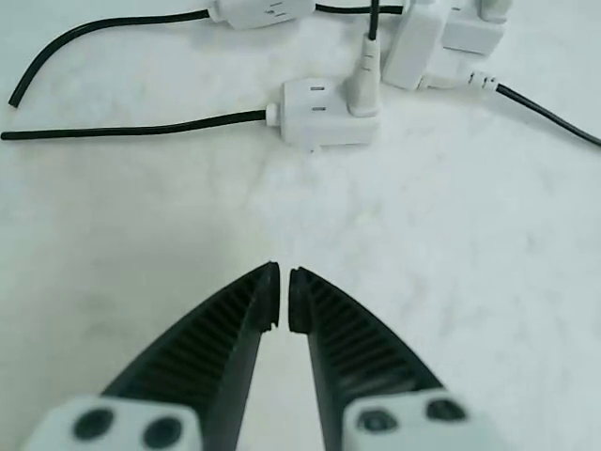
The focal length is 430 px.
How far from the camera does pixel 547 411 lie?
0.590 ft

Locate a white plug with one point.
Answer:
(365, 84)

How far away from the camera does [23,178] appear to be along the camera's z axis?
0.23m

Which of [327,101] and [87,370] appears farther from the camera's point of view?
[327,101]

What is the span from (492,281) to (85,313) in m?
0.19

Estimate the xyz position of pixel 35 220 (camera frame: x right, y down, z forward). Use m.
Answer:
(-0.130, 0.000, 0.214)

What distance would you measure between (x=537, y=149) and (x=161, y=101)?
0.21m

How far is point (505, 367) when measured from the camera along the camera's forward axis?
0.613 feet

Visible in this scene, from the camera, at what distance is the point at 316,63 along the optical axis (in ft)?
0.82

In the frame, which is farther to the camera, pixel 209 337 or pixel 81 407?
pixel 209 337

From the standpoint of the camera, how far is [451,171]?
0.734 ft

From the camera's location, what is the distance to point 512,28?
26.1 cm

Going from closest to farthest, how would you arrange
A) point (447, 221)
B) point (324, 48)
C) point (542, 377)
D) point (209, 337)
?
point (209, 337) → point (542, 377) → point (447, 221) → point (324, 48)

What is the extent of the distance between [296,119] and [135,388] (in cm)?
16.3

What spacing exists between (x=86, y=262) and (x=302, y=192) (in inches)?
4.34

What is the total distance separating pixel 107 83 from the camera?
0.827 feet

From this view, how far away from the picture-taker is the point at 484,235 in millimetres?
210

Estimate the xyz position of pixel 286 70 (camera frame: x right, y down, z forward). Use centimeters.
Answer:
(-0.5, -8.6, 24.8)
